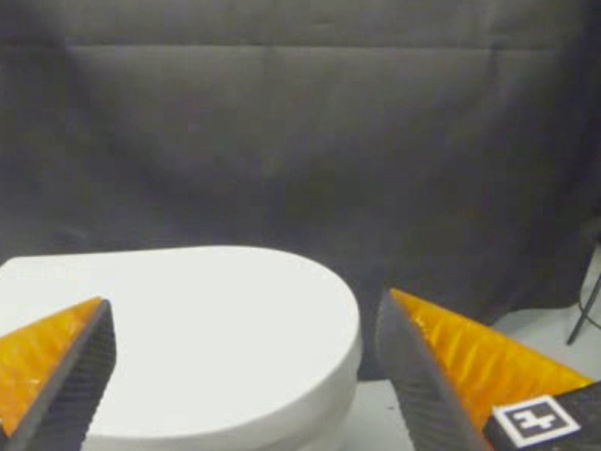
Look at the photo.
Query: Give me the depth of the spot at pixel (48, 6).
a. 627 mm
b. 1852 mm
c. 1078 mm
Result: a
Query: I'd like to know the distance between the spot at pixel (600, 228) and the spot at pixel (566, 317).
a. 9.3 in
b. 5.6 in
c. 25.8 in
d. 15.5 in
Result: a
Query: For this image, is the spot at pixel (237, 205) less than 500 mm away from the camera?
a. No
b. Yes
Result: a
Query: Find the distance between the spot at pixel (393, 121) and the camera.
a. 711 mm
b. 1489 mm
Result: a
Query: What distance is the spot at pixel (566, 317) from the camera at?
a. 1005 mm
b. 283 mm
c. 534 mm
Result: a
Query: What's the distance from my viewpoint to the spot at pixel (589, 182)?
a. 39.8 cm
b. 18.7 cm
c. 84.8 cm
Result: c
